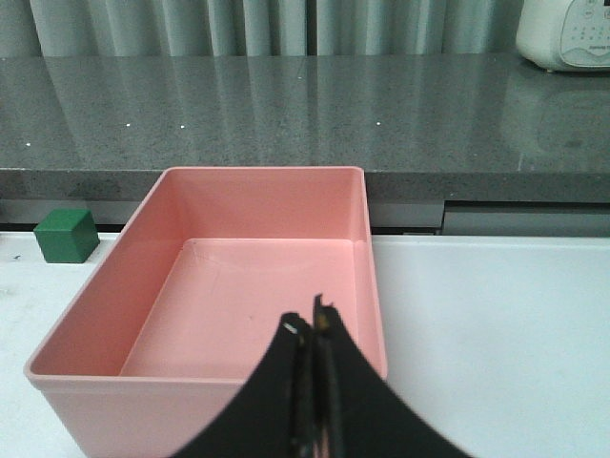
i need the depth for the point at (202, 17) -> 112.4 cm
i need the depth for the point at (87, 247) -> 58.7 cm
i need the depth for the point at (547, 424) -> 37.8 cm
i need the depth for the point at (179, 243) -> 58.1 cm
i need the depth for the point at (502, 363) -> 43.0 cm
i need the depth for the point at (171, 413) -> 31.9 cm
